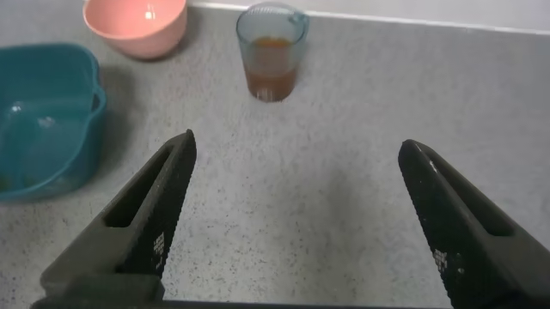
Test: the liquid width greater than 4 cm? Yep.
